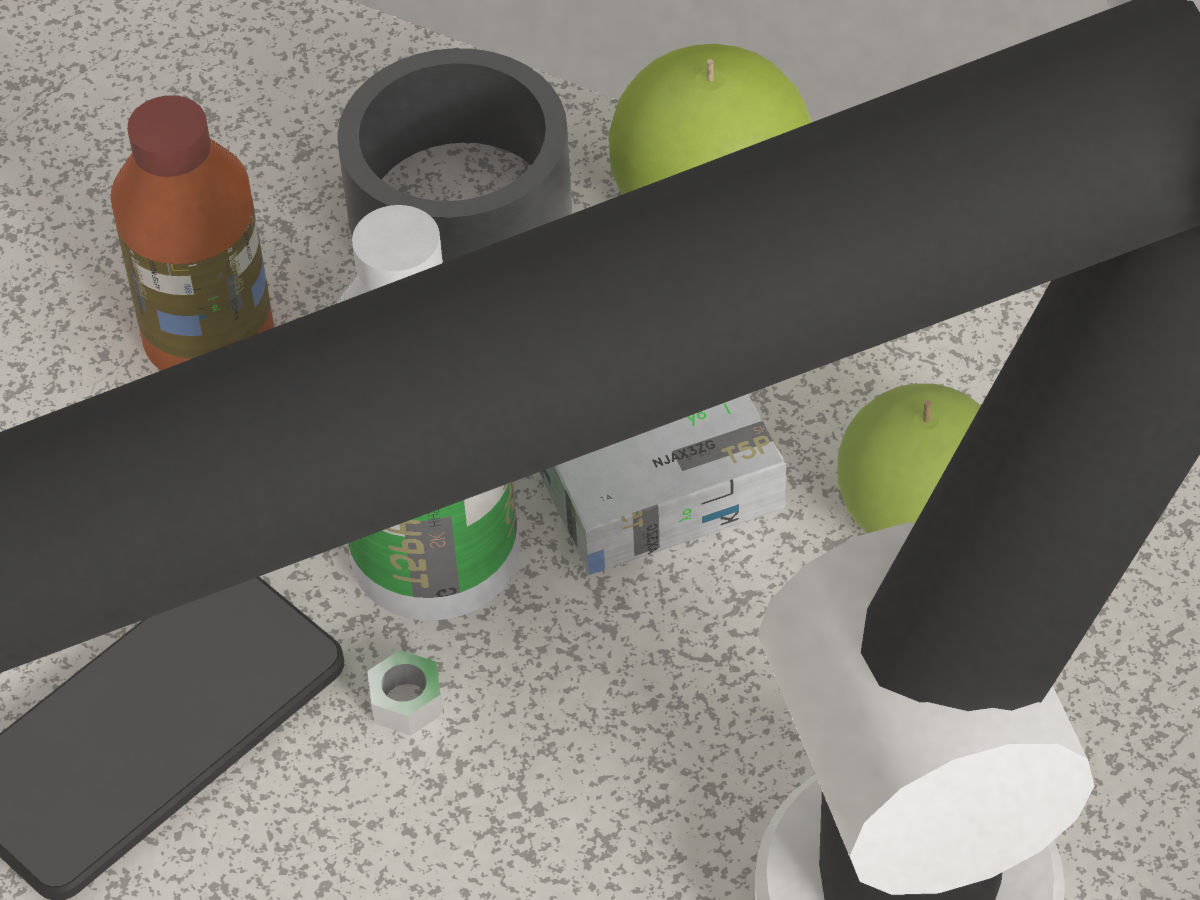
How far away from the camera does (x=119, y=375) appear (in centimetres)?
134.7

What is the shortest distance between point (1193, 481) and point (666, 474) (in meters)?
0.207

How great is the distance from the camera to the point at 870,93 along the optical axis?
2.275 meters

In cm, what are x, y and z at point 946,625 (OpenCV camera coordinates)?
(10.4, 5.3, 100.6)

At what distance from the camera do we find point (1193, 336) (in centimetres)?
90.8

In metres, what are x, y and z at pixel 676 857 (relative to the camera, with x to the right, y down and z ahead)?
(0.027, 0.146, 1.202)

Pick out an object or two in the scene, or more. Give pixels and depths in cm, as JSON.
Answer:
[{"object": "nut", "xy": [399, 675], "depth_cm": 124.6}, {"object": "bottle", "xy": [188, 235], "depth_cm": 127.5}]

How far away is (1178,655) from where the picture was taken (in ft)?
4.093

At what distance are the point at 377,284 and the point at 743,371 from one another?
29.2 cm

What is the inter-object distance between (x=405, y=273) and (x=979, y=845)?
27.3 centimetres

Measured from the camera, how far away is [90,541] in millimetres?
883

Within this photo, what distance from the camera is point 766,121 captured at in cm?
132.5

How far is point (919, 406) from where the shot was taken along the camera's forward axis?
4.094 feet

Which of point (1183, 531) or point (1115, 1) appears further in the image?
point (1183, 531)

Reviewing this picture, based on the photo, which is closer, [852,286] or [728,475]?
[852,286]

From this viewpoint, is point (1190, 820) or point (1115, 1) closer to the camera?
point (1115, 1)

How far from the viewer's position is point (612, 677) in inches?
49.21

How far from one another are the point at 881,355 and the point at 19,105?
15.44 inches
